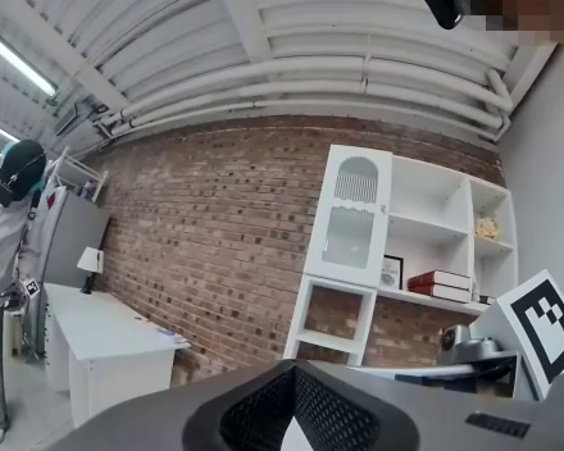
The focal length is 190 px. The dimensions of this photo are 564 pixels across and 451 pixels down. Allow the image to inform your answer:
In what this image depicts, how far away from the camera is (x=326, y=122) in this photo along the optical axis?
1443mm

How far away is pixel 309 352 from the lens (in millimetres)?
863

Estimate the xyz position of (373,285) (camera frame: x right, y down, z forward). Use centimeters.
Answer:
(34.0, 21.3, 64.8)

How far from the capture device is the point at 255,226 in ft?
4.008

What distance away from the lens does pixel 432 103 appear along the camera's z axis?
100.9cm

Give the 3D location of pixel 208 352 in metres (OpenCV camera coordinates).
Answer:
(-0.466, 0.760, 0.985)

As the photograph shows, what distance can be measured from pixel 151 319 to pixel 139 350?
0.613 metres

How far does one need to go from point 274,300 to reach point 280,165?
89.9 cm

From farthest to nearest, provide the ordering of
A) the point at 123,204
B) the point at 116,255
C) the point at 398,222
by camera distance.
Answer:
1. the point at 123,204
2. the point at 116,255
3. the point at 398,222

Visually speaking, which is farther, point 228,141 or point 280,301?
point 228,141

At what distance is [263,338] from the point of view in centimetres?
95.2

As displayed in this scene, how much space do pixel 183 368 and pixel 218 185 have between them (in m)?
1.302

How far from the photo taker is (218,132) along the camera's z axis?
1686 mm

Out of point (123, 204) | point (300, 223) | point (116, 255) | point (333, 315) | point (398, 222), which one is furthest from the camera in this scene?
point (123, 204)

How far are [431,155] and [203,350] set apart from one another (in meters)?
1.999

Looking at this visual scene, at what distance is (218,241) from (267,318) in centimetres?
58.9

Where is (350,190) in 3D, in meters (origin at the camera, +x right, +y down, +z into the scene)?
(0.293, -0.158, 0.818)

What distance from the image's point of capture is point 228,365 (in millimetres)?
931

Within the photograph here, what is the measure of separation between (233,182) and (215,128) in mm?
722

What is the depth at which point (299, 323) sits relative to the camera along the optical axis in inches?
26.66

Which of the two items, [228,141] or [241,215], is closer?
[241,215]

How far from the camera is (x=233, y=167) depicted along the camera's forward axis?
4.794 feet

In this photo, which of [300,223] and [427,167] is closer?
[427,167]
